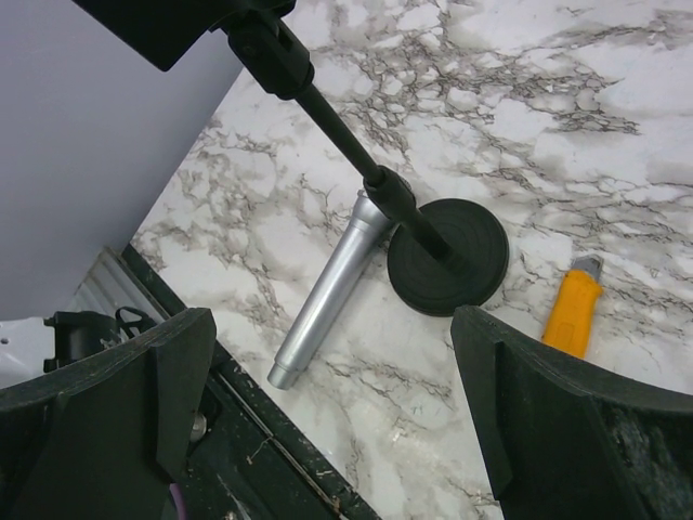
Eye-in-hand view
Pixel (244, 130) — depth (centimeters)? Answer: 60.7 centimeters
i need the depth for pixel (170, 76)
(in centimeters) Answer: 63.6 centimeters
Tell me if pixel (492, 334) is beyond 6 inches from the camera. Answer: nope
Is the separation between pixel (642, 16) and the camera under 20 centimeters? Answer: nope
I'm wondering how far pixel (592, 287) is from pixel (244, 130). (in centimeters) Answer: 49.0 centimeters
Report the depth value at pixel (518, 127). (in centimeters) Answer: 39.6 centimeters
